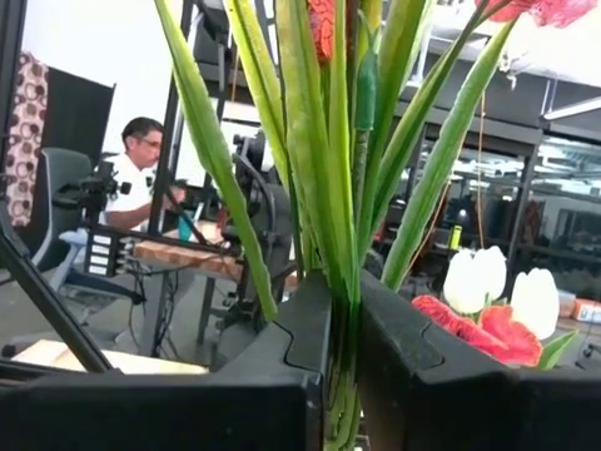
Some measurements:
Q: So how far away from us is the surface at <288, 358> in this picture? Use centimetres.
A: Estimated at 6.2 cm.
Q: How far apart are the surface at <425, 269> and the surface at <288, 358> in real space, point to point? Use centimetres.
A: Close to 426.3 cm.
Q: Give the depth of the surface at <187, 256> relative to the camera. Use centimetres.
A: 154.6 cm, roughly.
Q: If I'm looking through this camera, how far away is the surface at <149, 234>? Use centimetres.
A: I'd estimate 169.3 cm.
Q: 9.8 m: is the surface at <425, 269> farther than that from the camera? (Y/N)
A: N
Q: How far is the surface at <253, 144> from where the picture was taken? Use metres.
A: I'd estimate 0.416 m.
